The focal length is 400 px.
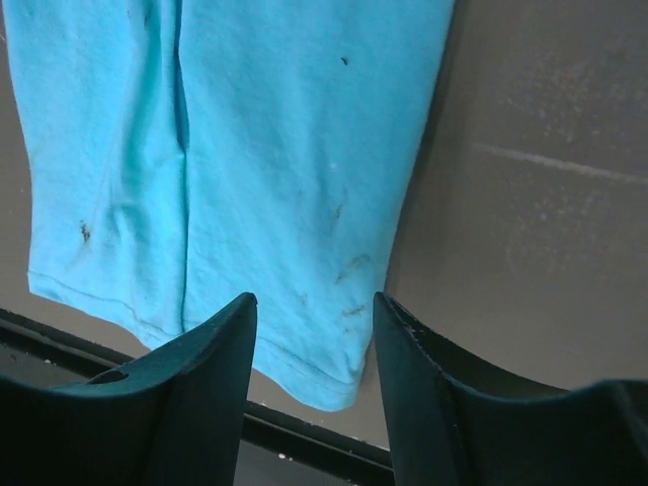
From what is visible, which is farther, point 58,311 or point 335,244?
point 58,311

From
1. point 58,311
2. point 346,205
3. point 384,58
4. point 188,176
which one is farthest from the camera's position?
point 58,311

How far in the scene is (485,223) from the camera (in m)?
0.158

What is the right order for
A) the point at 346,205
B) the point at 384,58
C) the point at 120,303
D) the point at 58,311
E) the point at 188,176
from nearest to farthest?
the point at 384,58 < the point at 346,205 < the point at 188,176 < the point at 120,303 < the point at 58,311

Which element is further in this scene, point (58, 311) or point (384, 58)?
point (58, 311)

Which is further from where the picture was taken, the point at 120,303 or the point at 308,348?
the point at 120,303

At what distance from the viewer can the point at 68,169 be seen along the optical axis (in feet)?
0.674

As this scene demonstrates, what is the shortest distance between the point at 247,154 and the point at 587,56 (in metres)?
0.129

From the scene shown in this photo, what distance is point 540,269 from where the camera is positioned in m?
0.159

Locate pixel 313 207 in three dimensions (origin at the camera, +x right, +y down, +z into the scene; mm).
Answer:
(-4, -17, 170)

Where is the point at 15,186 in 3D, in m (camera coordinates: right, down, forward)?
(-0.187, -0.036, 0.238)

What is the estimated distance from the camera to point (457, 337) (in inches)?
7.29

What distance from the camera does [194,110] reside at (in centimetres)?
17.1

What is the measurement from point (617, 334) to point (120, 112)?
232 millimetres

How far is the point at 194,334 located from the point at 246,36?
115 millimetres

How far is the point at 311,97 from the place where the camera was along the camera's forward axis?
153 millimetres

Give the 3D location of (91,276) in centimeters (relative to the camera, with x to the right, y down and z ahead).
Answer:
(-13.7, 1.8, 23.2)

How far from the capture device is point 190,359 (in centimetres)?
8.4

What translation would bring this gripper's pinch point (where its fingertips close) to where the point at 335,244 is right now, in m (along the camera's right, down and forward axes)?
(0.009, -0.021, 0.024)

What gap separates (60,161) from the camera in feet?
0.670

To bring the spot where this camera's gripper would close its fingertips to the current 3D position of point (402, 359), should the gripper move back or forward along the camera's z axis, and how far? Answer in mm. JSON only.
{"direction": "back", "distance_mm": 50}

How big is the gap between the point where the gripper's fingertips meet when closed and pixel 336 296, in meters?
0.036

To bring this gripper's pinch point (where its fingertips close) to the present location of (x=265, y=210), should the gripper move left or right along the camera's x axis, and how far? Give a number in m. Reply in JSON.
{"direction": "left", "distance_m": 0.023}

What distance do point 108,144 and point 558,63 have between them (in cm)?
19.1

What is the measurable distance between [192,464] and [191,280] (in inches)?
5.72

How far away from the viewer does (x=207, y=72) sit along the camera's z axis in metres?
0.161

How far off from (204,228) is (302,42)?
9.9cm
